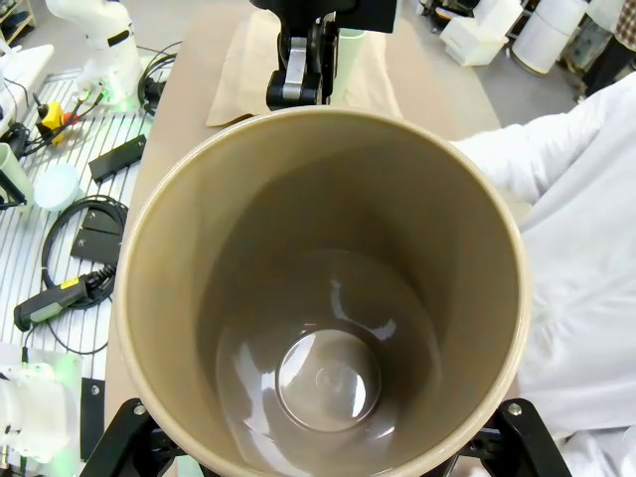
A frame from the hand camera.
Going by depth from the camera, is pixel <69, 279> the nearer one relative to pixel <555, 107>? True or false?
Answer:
true
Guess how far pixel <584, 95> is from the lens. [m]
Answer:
2.53 meters
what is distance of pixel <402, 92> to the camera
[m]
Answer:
0.70 meters
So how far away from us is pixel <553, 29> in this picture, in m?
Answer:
2.09 meters
